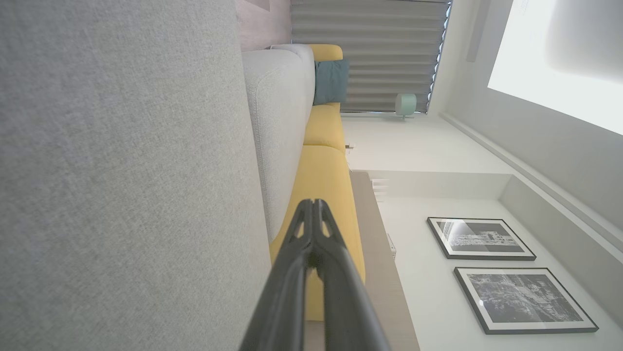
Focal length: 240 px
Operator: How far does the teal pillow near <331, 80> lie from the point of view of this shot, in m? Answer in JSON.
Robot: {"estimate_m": 2.61}
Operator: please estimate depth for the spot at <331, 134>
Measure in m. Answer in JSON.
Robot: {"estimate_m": 1.90}
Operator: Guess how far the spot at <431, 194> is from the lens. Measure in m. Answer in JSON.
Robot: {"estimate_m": 2.19}
